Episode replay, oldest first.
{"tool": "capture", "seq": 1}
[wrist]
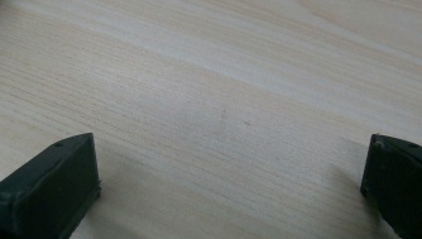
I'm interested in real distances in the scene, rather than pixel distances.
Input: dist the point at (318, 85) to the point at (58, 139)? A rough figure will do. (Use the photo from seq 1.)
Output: 108 millimeters.
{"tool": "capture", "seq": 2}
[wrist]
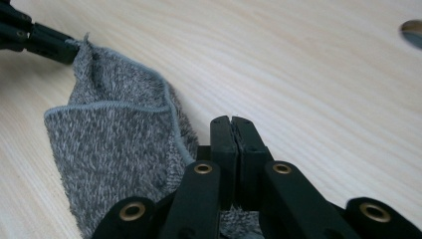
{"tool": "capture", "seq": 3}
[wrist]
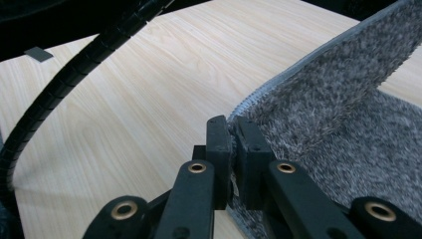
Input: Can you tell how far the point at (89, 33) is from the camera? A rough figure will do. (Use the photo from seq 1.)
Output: 131 millimeters.
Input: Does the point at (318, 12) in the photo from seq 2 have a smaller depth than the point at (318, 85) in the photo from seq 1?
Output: No.
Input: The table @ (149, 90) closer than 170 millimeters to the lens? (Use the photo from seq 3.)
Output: No.
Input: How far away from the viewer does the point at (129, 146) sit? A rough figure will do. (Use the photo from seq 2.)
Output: 189 millimeters.
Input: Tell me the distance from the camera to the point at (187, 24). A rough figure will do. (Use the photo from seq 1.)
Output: 134 millimeters.
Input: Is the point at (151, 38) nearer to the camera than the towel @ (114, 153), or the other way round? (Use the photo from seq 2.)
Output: The towel @ (114, 153).
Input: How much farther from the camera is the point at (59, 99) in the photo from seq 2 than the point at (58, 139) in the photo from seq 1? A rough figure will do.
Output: 118 millimeters.
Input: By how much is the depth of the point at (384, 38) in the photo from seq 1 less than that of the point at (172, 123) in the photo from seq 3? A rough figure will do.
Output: 115 millimeters.
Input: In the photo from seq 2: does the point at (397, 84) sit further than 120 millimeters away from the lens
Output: Yes.
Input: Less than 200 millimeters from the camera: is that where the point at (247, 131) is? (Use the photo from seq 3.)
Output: Yes.
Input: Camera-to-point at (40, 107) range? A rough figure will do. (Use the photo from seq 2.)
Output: 219 millimeters.
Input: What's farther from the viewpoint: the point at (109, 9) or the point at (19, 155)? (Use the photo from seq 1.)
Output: The point at (109, 9).
